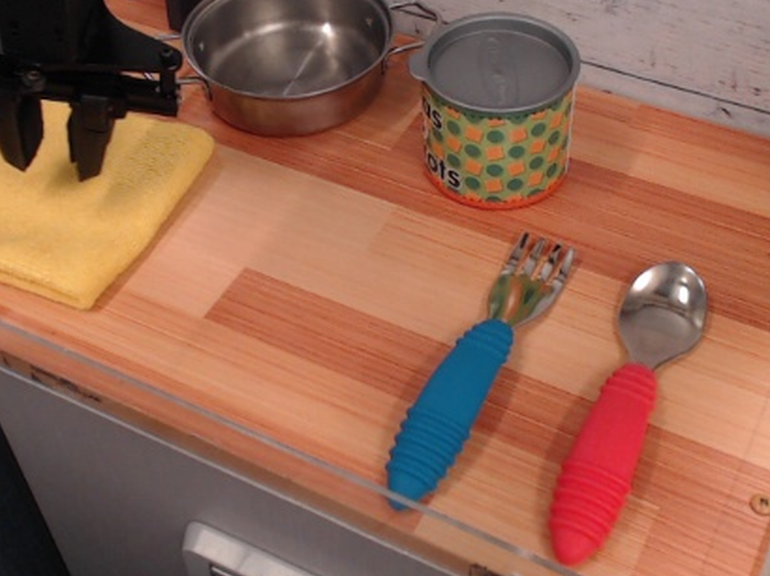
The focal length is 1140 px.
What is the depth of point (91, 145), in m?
0.467
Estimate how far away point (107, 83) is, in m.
0.451
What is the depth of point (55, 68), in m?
0.437
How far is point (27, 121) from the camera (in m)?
0.477
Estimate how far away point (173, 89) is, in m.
0.461
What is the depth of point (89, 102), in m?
0.448
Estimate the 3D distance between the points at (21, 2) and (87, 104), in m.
0.049
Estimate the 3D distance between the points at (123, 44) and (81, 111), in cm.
3.2
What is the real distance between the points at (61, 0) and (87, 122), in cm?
5.9
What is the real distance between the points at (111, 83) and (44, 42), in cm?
3.3
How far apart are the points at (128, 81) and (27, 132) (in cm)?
5.4
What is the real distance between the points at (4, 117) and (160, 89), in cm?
6.3
